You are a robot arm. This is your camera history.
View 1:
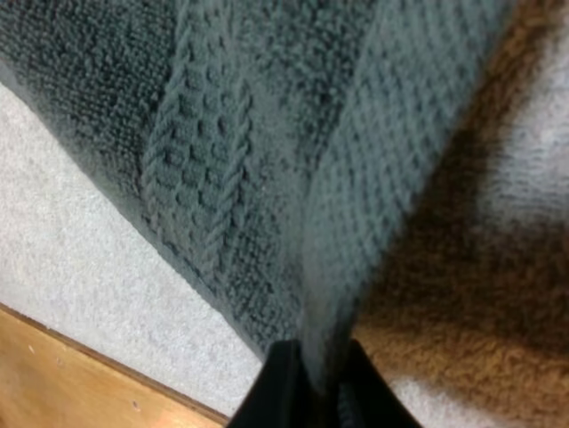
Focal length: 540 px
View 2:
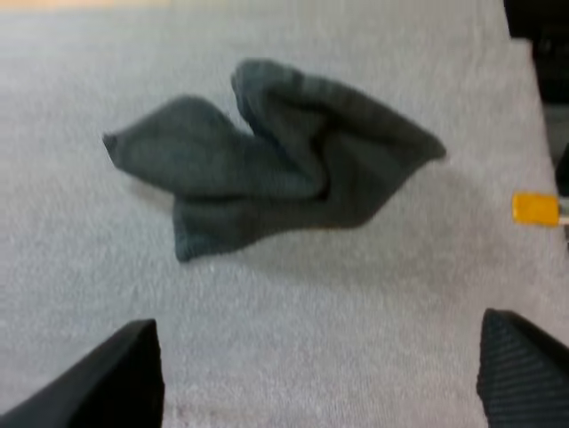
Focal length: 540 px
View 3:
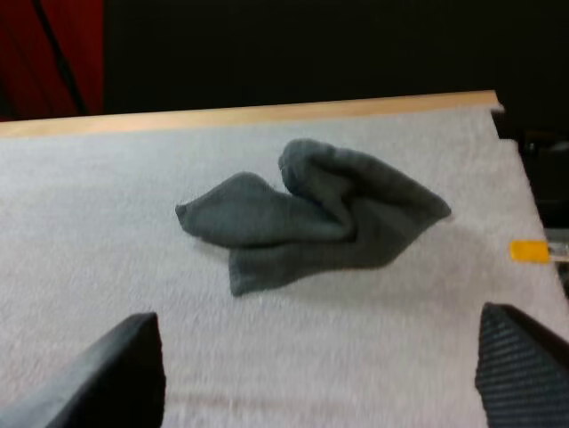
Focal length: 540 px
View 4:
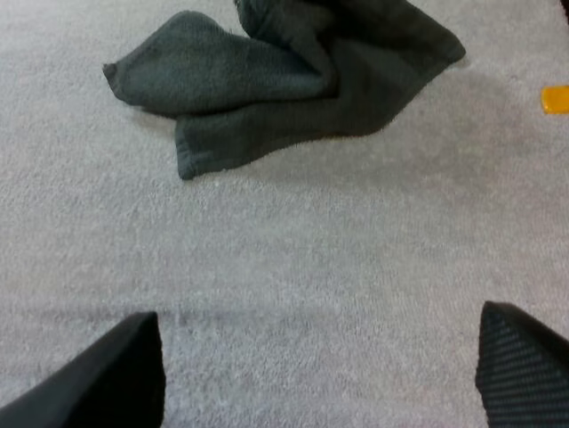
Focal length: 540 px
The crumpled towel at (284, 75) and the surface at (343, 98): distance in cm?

Around 4.5 centimetres, point to point.

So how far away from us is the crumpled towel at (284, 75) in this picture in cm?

Around 39.1 centimetres.

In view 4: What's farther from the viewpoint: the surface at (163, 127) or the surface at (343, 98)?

The surface at (163, 127), by depth.

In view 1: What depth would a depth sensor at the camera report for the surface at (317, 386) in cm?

The surface at (317, 386) sits about 8.7 centimetres away.

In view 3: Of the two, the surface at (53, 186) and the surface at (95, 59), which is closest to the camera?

The surface at (53, 186), I think.

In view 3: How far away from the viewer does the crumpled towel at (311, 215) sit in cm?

It's 53.2 centimetres away.

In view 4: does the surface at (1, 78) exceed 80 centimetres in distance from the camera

nope

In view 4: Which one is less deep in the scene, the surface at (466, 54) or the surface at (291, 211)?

It looks like the surface at (291, 211) is nearer.

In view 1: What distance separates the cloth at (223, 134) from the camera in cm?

12.2 centimetres.

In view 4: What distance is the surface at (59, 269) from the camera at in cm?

39.1 centimetres or so.

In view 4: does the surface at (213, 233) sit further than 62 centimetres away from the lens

nope

